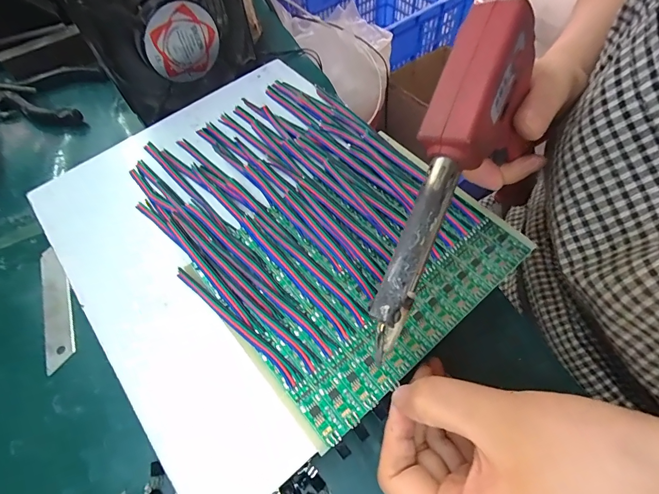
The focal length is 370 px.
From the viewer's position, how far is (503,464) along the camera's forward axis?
0.467ft

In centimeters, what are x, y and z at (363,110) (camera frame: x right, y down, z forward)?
(6.2, -24.8, 67.4)

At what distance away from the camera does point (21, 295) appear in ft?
0.854

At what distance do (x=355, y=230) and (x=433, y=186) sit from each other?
7.0cm

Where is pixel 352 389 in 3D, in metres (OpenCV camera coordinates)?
(0.012, 0.071, 0.185)

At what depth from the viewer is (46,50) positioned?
36.4 centimetres

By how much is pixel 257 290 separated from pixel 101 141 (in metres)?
0.247

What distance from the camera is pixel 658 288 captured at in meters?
0.153

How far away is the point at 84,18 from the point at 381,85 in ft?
1.780

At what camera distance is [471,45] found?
0.175 m

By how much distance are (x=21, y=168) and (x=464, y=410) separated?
0.387 metres

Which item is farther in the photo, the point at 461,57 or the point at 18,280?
the point at 18,280

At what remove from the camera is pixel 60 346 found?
0.240 m

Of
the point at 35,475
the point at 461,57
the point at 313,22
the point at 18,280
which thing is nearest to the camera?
the point at 461,57

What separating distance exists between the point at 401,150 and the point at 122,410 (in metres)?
0.243

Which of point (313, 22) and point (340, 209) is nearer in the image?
point (340, 209)

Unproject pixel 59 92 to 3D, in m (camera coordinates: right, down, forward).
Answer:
(-0.265, -0.151, 0.363)

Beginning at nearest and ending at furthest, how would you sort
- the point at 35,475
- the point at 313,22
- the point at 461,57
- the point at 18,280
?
the point at 461,57, the point at 35,475, the point at 18,280, the point at 313,22

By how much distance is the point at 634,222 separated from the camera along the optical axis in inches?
7.10

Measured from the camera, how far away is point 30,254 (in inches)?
10.84

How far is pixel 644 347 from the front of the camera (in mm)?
170

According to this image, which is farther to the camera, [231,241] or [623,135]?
[231,241]

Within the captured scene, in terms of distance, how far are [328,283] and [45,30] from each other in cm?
41.0
